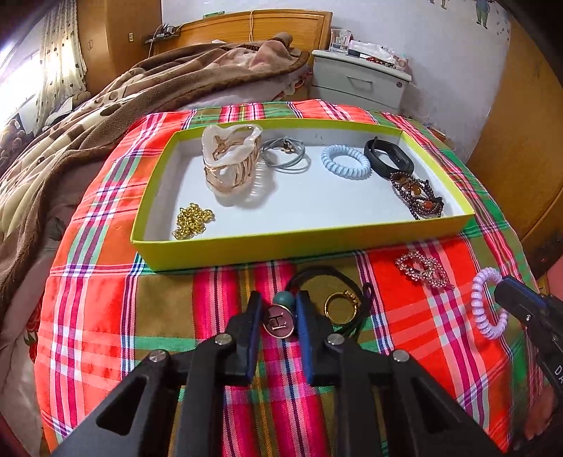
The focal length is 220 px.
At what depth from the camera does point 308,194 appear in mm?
179

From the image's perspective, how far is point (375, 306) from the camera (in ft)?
0.413

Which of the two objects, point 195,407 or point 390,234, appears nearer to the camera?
point 195,407

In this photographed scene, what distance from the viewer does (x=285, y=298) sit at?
11.8cm

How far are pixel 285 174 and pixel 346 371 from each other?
170mm

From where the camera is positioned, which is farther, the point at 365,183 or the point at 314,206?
the point at 365,183

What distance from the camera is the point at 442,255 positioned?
150 millimetres

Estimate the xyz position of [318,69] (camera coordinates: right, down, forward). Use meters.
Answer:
(0.160, -0.692, 0.654)

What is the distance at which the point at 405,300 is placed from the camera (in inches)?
5.03

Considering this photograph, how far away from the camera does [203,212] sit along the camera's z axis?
0.524 ft

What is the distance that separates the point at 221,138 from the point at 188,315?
0.494 ft

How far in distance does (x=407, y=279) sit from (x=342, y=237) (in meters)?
0.064

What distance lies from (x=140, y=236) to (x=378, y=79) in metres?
0.914

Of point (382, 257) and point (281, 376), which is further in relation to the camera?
point (382, 257)

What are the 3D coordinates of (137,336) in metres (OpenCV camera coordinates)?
(-0.088, 0.059, 0.105)

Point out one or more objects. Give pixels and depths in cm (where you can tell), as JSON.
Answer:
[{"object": "tray", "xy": [316, 245], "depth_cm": 13.2}, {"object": "shiny gold metal ring", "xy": [339, 308]}, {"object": "blanket", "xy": [106, 105]}, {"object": "plaid cloth", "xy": [106, 316], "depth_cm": 10.7}, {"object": "polished wooden headboard", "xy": [264, 27]}]

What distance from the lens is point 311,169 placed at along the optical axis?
0.653 feet

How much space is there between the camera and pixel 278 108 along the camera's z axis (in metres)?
0.282
